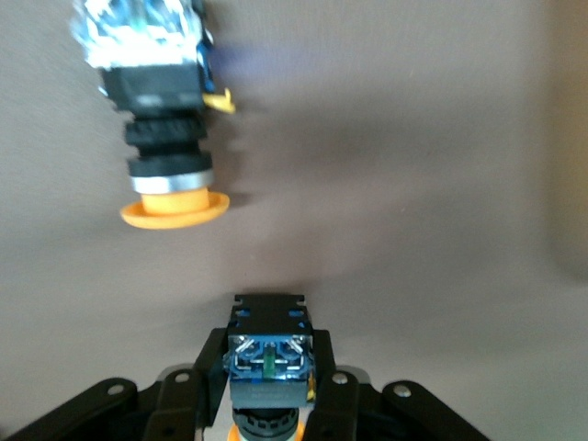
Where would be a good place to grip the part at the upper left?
Around its black middle section.

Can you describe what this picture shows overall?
Two similar push-button switch parts, with black bodies and clear bluish ends, are seen against a plain grey surface. One is near the top left, and the other is at the bottom between the black fingers of a gripper. The picture is somewhat blurry, and there is a tan area along the right edge.

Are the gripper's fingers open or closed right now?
They are closed around a part with a clear bluish end.

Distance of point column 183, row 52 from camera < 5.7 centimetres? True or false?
False.

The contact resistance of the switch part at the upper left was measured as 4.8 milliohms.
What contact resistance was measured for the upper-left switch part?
4.8 milliohms

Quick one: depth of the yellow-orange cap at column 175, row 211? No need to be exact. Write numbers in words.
Twelve centimetres.

